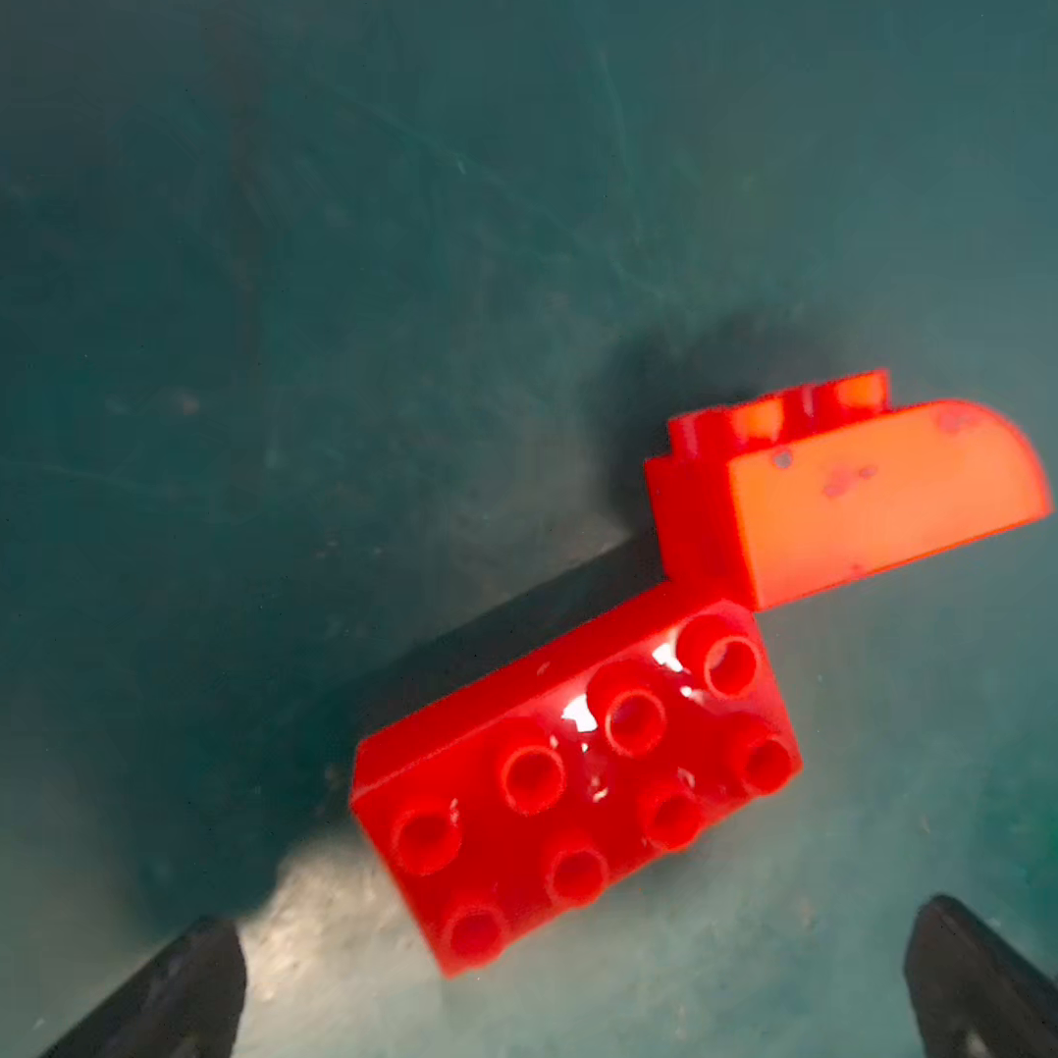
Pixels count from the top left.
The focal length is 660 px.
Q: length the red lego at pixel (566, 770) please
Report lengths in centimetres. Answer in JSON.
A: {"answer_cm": 5.8}
